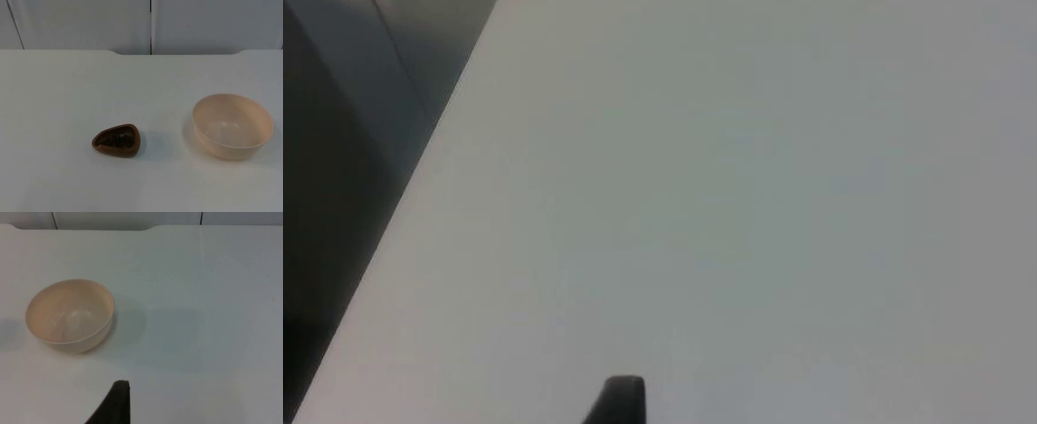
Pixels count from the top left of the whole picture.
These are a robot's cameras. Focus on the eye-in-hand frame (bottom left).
**Question:** For the bowl located at (70, 315), is its width over 0.26 meters? Answer in JSON.
**Answer:** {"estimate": false}

